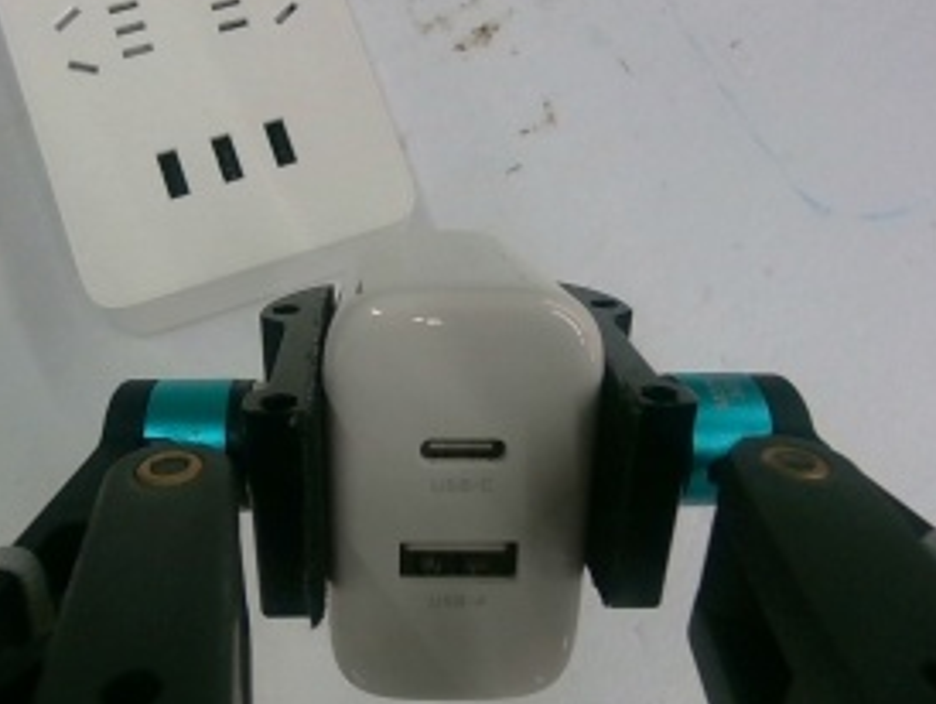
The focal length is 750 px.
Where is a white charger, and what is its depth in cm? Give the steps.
Location: (462, 350)
Endpoints: (333, 466), (589, 466)
Span in the image = 589 - 333 = 256 px
Physical span ≈ 3.2 cm
Distance = focal length × physical span / span in the image = 750 × 3.2 / 256 = 9.4 cm
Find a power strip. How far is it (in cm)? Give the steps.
Location: (227, 155)
Endpoints: (41, 153), (364, 53)
Span in the image = √((364 - 41)² + (153 - 53)²) = 338 px
Physical span ≈ 8.5 cm
Distance = focal length × physical span / span in the image = 750 × 8.5 / 338 = 18.9 cm
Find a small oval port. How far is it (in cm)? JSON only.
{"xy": [442, 449], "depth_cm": 9.2}
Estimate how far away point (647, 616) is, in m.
0.211
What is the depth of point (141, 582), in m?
0.060
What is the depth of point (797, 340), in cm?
22.7
